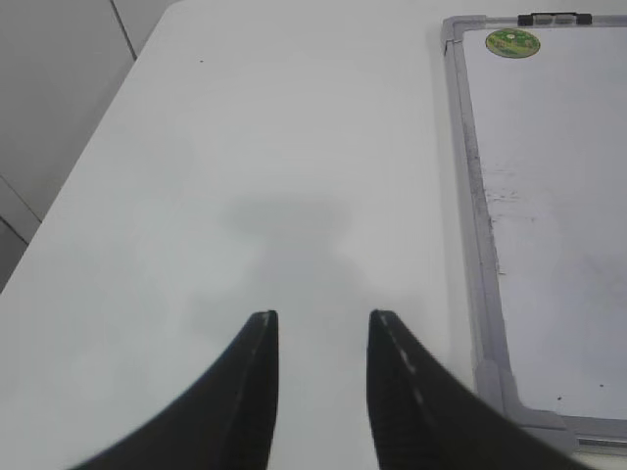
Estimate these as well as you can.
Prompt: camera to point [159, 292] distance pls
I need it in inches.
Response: It's roughly 14.1 in from the lens.

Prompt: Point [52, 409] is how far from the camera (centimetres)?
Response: Estimated at 30.8 cm.

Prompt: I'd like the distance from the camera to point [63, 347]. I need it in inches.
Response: 13.2 in, roughly.

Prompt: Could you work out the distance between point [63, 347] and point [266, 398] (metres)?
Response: It's about 0.293 m.

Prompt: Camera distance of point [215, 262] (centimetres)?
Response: Looks like 37.2 cm.

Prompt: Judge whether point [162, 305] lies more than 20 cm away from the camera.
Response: yes

